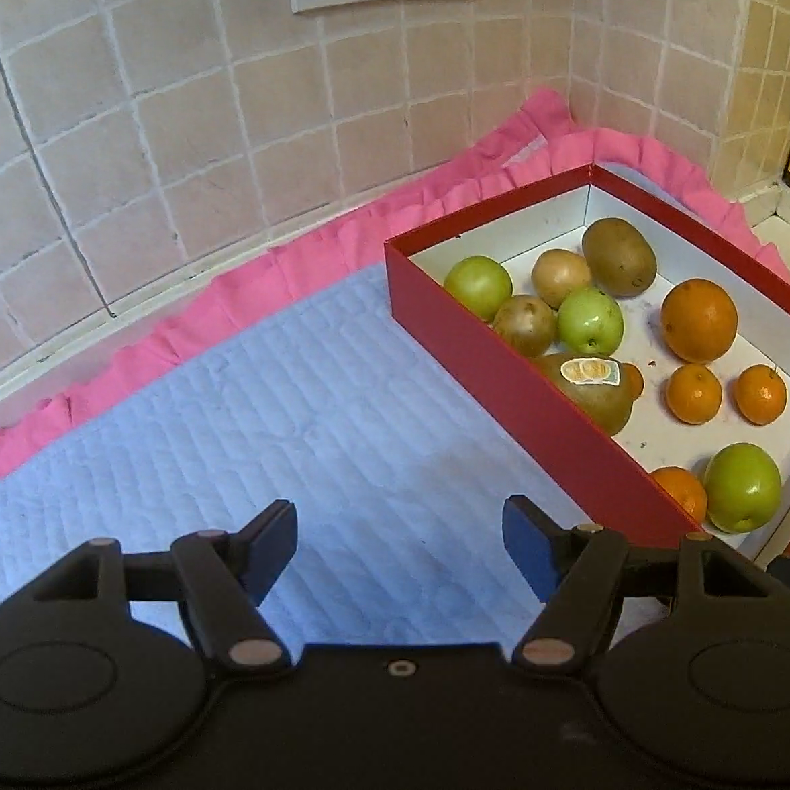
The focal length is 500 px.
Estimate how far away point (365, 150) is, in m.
0.394
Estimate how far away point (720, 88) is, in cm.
31.7
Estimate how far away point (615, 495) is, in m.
0.219
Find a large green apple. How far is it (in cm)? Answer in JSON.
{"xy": [743, 482], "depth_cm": 20.4}
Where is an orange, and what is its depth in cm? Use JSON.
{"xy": [699, 315], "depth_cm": 27.9}
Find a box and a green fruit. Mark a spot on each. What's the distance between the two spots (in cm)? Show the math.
Box: at (523, 397), depth ≈ 25.7 cm
Green fruit: at (478, 282), depth ≈ 32.0 cm
Offset across the image ≈ 7.5 cm
Depth offset = 32.0 - 25.7 = 6.3 cm
Total distance = √(offset across the image² + depth offset²) = √(7.5² + 6.3²) = 9.8 cm
